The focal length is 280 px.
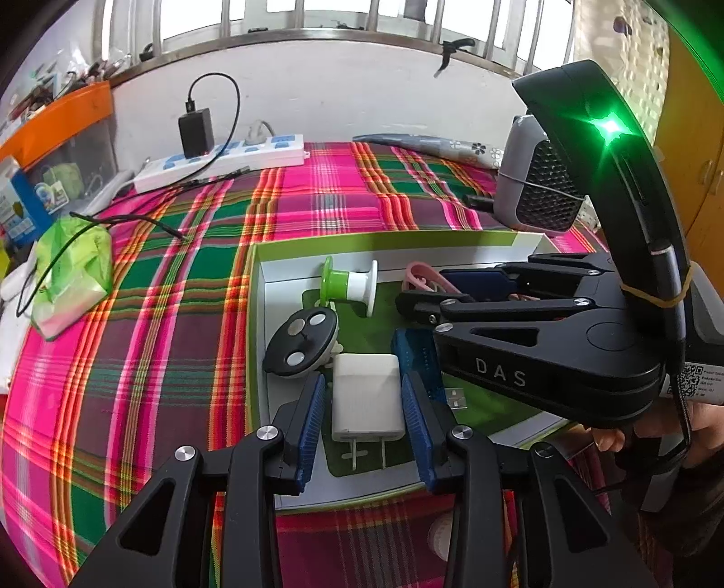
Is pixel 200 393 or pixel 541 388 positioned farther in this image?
pixel 200 393

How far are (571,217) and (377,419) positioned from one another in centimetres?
30.2

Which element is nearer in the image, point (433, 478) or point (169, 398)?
point (433, 478)

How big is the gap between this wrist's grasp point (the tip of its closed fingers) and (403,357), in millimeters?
25

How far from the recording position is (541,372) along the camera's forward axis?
0.207ft

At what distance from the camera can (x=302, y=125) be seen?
0.454 m

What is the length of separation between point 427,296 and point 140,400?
178 mm

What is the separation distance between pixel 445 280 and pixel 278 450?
0.459 feet

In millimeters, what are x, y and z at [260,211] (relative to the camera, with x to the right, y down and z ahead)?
(-94, -90, 238)

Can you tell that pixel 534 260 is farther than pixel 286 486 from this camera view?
Yes

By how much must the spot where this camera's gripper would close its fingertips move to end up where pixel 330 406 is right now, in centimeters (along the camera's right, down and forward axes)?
(-1.5, 1.5, 0.4)

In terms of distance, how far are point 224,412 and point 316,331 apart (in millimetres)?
66

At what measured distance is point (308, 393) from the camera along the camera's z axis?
0.336 feet

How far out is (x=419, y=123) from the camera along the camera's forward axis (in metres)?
0.499

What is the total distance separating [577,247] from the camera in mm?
279

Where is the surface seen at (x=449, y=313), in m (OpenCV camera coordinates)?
(0.036, 0.002, 0.111)

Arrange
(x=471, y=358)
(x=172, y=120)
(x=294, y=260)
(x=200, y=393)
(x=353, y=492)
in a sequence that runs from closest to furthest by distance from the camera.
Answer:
(x=471, y=358)
(x=353, y=492)
(x=200, y=393)
(x=294, y=260)
(x=172, y=120)

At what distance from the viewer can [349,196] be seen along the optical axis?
0.872ft

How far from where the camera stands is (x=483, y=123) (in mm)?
513

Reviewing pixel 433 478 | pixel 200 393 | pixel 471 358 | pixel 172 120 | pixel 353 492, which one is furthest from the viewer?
pixel 172 120

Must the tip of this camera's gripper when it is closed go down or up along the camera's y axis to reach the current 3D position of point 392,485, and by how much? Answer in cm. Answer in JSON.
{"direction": "down", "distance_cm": 4.8}

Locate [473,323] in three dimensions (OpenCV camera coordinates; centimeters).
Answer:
(4.0, 0.6, 9.4)

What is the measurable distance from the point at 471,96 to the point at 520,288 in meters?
0.582

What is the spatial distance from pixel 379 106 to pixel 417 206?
1.194ft

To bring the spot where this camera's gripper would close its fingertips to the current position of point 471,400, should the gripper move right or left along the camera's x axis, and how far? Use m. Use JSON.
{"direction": "right", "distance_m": 0.062}

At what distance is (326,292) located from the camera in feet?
0.493

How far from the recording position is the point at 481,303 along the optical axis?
4.19 inches
